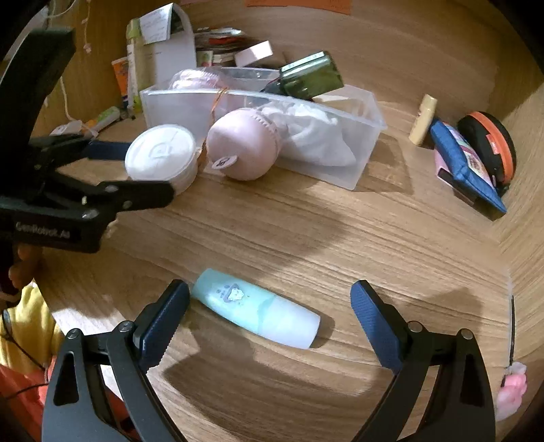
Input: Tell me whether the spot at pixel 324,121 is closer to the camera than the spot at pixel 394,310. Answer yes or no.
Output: No.
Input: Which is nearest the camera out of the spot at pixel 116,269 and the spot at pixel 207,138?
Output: The spot at pixel 116,269.
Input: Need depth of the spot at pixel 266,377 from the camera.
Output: Around 89 mm.
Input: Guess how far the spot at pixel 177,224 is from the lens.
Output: Around 151 mm.
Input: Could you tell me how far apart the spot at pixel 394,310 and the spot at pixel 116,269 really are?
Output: Around 173 mm.
